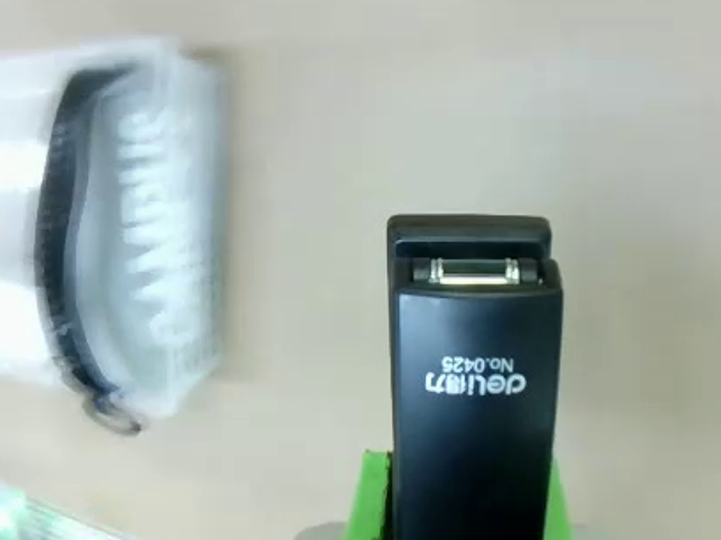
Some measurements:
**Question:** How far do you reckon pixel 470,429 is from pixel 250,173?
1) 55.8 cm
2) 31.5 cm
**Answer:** 2) 31.5 cm

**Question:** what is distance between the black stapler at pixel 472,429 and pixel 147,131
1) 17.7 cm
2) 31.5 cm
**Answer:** 2) 31.5 cm

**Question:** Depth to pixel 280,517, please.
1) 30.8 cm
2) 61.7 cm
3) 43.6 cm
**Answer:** 3) 43.6 cm

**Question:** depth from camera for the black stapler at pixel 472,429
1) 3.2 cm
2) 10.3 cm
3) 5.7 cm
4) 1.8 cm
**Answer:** 2) 10.3 cm

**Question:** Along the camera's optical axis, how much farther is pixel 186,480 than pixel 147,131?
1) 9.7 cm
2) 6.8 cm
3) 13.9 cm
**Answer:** 1) 9.7 cm

